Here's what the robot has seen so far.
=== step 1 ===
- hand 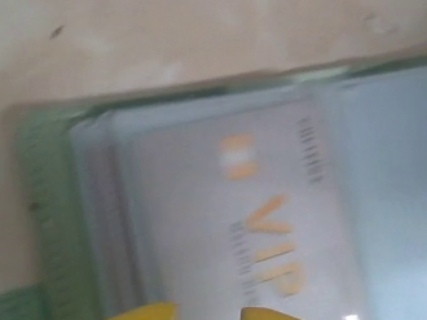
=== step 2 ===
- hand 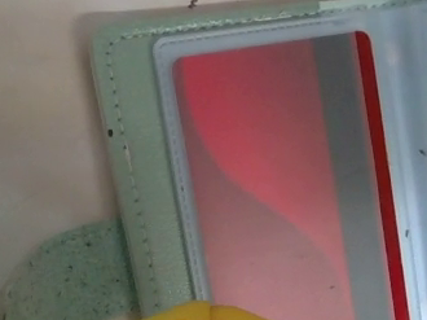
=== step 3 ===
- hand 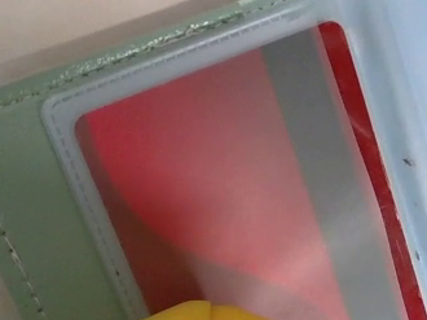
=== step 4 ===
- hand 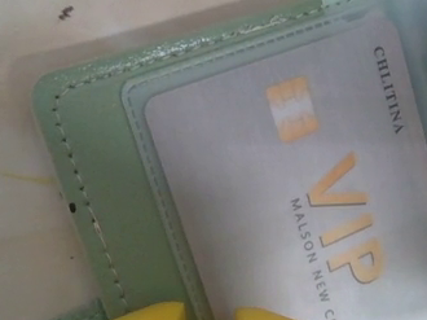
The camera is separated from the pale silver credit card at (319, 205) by 10.0 centimetres.
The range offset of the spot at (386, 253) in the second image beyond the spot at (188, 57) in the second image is 2.1 centimetres.
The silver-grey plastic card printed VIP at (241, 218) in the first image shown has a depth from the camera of 13.8 centimetres.
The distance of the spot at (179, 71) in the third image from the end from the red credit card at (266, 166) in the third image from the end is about 3.0 centimetres.
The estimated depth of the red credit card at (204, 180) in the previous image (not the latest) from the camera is 9.6 centimetres.
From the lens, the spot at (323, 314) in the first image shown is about 14.6 centimetres away.
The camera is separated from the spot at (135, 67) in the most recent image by 9.0 centimetres.
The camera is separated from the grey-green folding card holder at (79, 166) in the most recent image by 8.9 centimetres.
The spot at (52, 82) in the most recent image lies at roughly 8.8 centimetres from the camera.
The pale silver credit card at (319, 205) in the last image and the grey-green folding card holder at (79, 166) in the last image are 4.6 centimetres apart.
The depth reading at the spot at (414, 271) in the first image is 16.1 centimetres.
